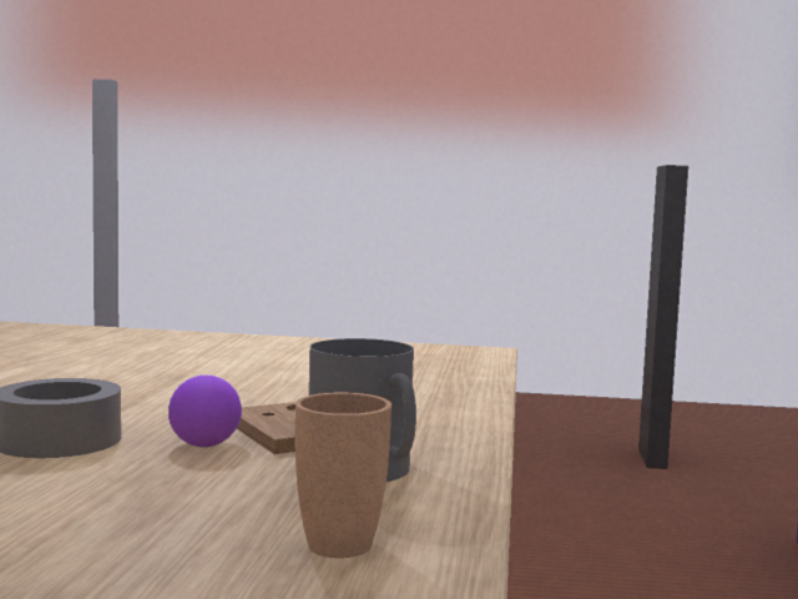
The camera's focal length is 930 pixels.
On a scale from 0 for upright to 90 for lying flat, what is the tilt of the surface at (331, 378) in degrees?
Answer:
0 deg
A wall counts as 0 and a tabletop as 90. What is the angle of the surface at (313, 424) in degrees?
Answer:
0 deg
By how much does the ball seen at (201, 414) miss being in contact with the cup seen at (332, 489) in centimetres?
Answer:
21 cm
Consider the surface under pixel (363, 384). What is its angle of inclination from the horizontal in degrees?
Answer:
90 deg
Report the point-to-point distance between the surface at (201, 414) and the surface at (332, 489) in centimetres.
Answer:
27 cm
